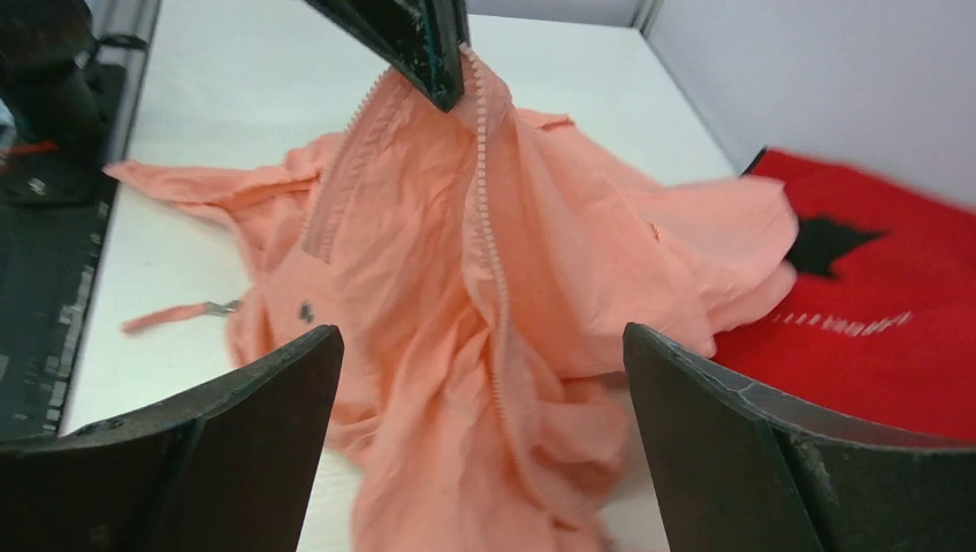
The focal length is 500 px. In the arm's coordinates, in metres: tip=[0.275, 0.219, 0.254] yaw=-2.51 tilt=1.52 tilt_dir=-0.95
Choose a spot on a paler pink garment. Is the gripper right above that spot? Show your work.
Paler pink garment: at (465, 434)
Going straight down, the gripper lands at: (417, 468)
Offset right in the picture ≈ 0.024 m
Offset up in the picture ≈ 0.017 m
Picture right, in the arm's axes = (cos(yaw), sin(yaw)) = (cos(-2.51), sin(-2.51)) = (-0.807, -0.590)
Picture up, in the arm's axes = (-sin(yaw), cos(yaw)) = (0.590, -0.807)
Move = offset right · picture right + offset up · picture up = 0.024 · (-0.807, -0.590) + 0.017 · (0.590, -0.807) = (-0.009, -0.028) m
Goal = tip + move = (0.275, 0.219) + (-0.009, -0.028) = (0.266, 0.191) m
Length of the move = √((-0.009)² + (-0.028)²) = 0.029 m
Lined up (within 0.02 m)? 0.029 ≥ 0.02, so no
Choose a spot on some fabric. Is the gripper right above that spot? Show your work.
Fabric: at (862, 345)
Going straight down, the gripper lands at: (417, 468)
Offset right in the picture ≈ 0.305 m
Offset up in the picture ≈ 0.093 m
Picture right, in the arm's axes = (cos(yaw), sin(yaw)) = (cos(-2.51), sin(-2.51)) = (-0.807, -0.590)
Picture up, in the arm's axes = (-sin(yaw), cos(yaw)) = (0.590, -0.807)
Move = offset right · picture right + offset up · picture up = 0.305 · (-0.807, -0.590) + 0.093 · (0.590, -0.807) = (-0.191, -0.255) m
Goal = tip + move = (0.275, 0.219) + (-0.191, -0.255) = (0.084, -0.036) m
Length of the move = √((-0.191)² + (-0.255)²) = 0.319 m
Lined up (within 0.02 m)? 0.319 ≥ 0.02, so no
